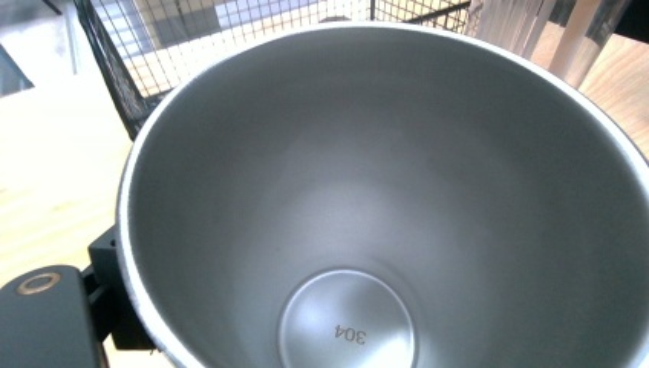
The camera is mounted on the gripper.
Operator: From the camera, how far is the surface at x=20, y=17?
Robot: 2.382 meters.
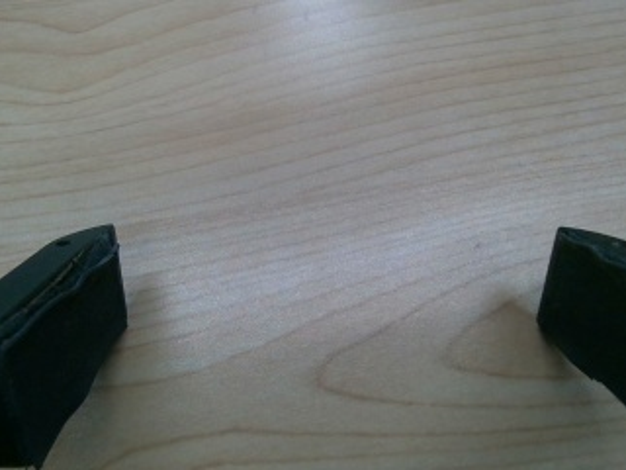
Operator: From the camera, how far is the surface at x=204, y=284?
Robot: 0.098 meters.
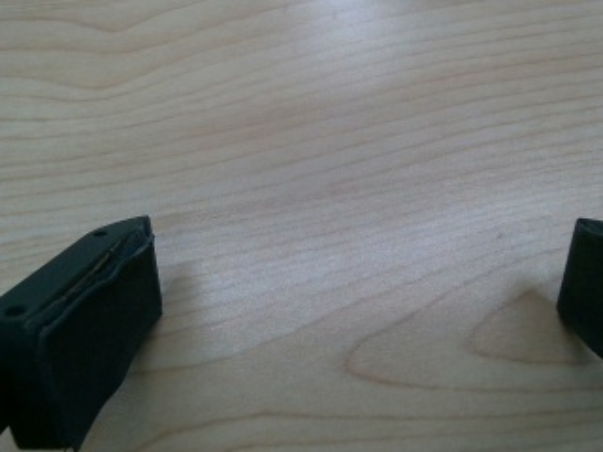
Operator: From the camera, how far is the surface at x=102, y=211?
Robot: 0.110 meters.
